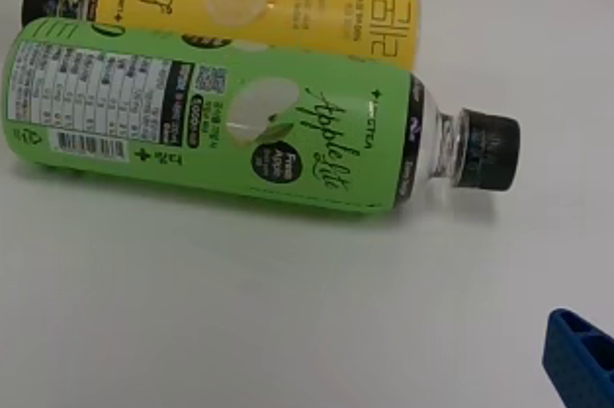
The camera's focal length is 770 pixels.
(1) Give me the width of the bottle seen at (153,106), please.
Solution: 0.059 m
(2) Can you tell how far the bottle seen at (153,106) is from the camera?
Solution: 0.295 m
